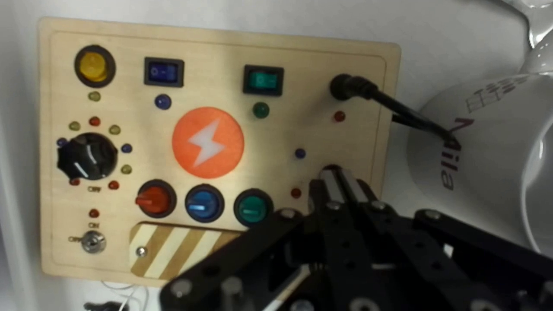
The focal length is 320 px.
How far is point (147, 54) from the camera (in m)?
0.169
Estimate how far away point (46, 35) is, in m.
0.171
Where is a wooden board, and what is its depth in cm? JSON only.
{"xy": [346, 144], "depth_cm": 17.1}
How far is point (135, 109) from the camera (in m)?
0.174
